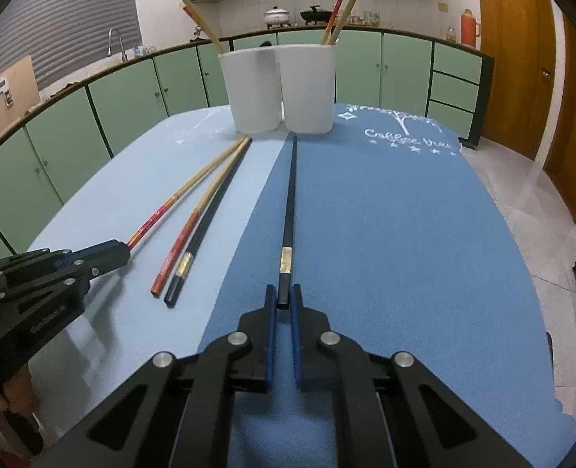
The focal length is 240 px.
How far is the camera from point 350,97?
1.608 meters

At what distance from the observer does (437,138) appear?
11.31 inches

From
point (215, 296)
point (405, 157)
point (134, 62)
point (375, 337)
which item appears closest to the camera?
point (375, 337)

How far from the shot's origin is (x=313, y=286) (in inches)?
5.58

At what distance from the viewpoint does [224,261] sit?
0.160 meters

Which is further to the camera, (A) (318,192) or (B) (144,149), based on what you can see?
(B) (144,149)

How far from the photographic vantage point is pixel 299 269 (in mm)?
152

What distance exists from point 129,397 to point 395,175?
0.256 m

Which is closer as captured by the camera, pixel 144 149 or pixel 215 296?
pixel 215 296

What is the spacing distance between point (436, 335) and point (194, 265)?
0.536ft

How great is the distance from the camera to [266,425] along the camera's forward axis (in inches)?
3.40

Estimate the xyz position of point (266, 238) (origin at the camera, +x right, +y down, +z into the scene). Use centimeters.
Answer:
(-1.6, 0.3, 17.3)

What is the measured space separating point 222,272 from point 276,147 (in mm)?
183

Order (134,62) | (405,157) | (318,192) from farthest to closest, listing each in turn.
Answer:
(134,62), (405,157), (318,192)

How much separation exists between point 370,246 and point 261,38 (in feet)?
6.987

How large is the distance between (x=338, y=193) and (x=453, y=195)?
0.122 metres

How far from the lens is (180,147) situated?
0.313m

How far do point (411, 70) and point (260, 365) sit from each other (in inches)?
73.61

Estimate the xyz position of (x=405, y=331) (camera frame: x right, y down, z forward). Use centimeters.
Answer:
(6.6, 5.4, 11.5)

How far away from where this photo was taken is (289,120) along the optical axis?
299mm

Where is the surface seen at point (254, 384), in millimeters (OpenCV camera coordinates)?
(-10, 45, 61)

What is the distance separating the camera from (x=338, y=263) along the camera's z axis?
0.500 ft

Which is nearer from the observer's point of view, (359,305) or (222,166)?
(359,305)
